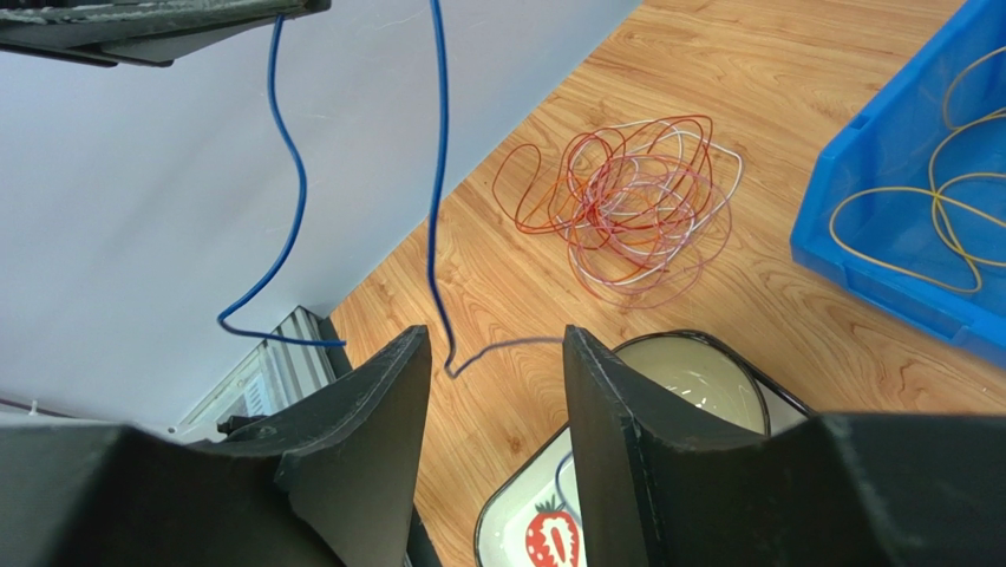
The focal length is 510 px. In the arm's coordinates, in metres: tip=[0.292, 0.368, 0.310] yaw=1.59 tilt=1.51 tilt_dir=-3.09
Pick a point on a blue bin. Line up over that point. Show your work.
Blue bin: at (879, 152)
Where the gripper would land: (706, 518)
Gap right in the picture ≈ 0.180 m
Gap up in the picture ≈ 0.200 m
Picture right, in the arm's axes = (cos(yaw), sin(yaw)) = (cos(1.59), sin(1.59)) = (-0.019, 1.000)
Picture up, in the arm's axes = (-sin(yaw), cos(yaw)) = (-1.000, -0.019)
Move = gap right * picture right + gap up * picture up = 0.180 * (-0.019, 1.000) + 0.200 * (-1.000, -0.019) = (-0.203, 0.176) m
Goal = tip + move = (0.292, 0.368) + (-0.203, 0.176) = (0.089, 0.544) m
Length of the move = sqrt((-0.203)^2 + 0.176^2) = 0.269 m
Lined up to begin with (within 0.02 m)? 0.269 >= 0.02, so no
